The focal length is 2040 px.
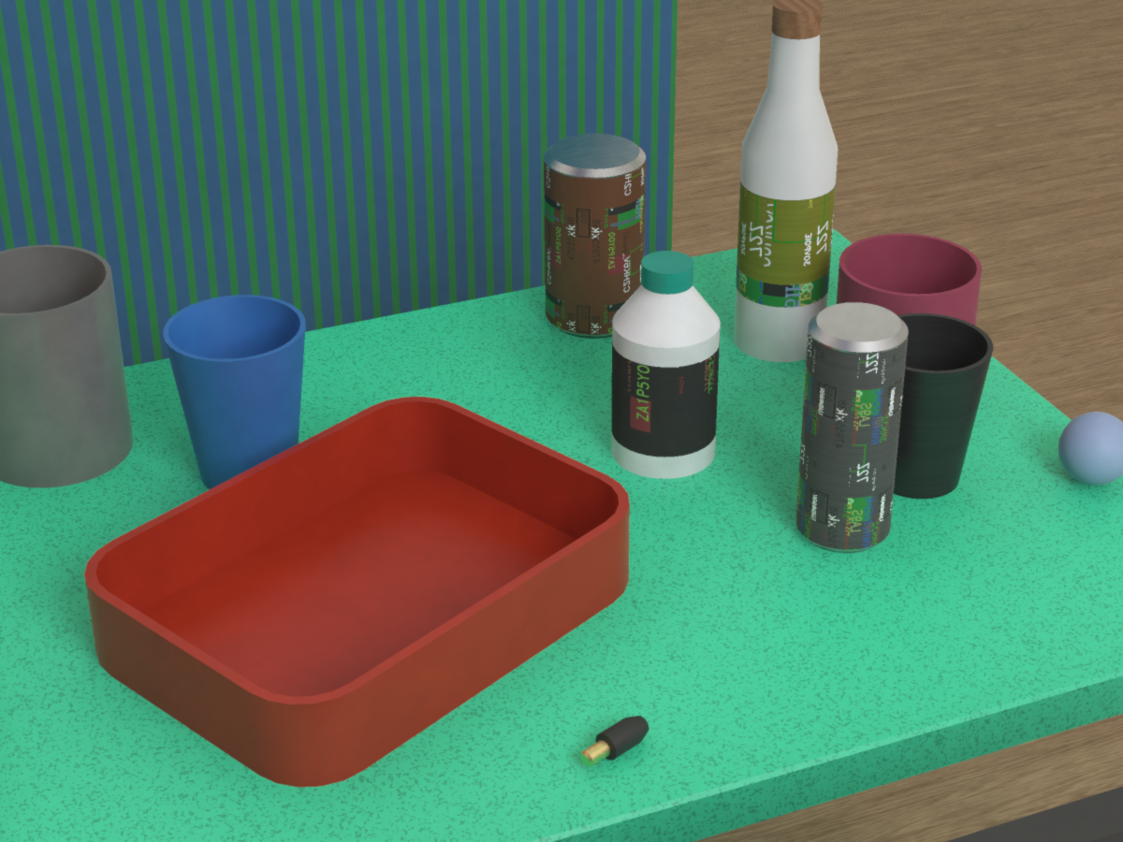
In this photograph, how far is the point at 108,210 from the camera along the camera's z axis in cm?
158.9

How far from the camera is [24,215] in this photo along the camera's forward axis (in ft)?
5.132

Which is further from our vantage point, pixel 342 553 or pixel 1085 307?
pixel 1085 307

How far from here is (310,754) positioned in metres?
0.961

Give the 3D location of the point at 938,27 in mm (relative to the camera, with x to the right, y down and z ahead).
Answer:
(712, -744, 3859)

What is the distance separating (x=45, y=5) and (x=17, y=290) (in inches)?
13.94

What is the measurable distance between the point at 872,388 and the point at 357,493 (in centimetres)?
30.9

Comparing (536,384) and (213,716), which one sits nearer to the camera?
(213,716)

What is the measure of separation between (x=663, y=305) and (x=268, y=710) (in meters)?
0.350

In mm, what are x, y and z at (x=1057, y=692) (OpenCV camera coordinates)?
(251, 137, 1032)

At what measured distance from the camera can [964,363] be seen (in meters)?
1.186

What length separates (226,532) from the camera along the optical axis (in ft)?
3.668

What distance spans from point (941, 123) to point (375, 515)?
8.110 feet

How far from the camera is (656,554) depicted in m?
1.138

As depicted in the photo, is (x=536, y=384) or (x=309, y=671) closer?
(x=309, y=671)

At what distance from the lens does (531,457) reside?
114.5 cm

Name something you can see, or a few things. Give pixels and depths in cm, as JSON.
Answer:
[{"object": "cup", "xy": [238, 392], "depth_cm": 114.3}]

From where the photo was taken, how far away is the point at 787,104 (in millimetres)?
1248
